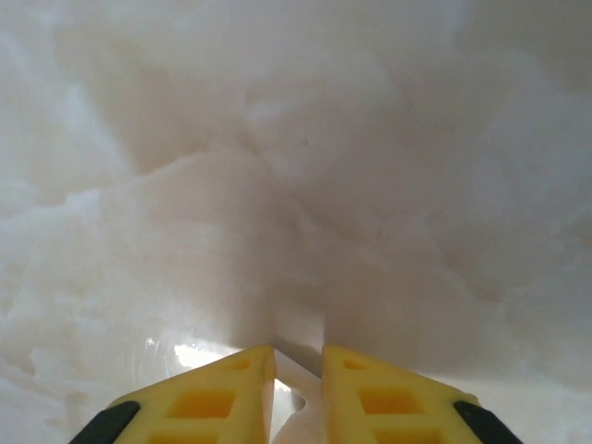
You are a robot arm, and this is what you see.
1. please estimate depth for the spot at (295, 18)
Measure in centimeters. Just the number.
7.8
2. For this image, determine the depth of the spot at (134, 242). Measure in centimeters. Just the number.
9.5
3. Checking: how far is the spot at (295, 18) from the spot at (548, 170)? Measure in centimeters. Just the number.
6.4
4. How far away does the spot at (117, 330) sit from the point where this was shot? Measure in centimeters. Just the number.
10.3
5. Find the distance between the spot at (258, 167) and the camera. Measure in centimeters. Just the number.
8.7
